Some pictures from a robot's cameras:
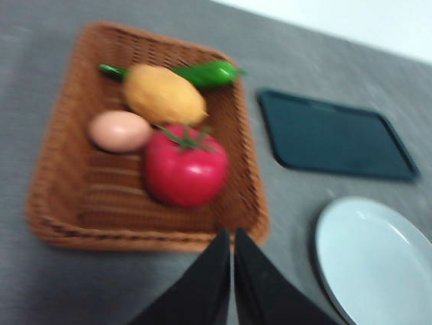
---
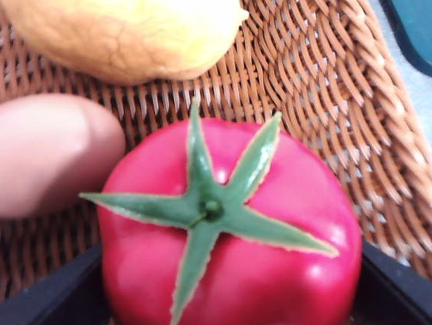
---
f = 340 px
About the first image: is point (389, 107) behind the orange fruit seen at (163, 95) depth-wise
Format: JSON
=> {"result": true}
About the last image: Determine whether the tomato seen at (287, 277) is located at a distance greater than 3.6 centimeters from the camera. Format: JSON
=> {"result": true}
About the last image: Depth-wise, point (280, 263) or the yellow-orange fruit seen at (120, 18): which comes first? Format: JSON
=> {"result": "point (280, 263)"}
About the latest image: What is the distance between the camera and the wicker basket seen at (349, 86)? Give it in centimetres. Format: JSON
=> {"result_cm": 13.9}
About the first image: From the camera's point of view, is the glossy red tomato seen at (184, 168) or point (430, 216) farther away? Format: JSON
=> {"result": "point (430, 216)"}
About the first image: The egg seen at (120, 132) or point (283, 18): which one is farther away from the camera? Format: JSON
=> {"result": "point (283, 18)"}
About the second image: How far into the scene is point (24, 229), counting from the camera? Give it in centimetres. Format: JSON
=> {"result_cm": 15.0}
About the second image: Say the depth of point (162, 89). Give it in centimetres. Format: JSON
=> {"result_cm": 17.4}
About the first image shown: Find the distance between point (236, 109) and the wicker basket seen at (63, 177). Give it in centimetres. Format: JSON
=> {"result_cm": 20.0}
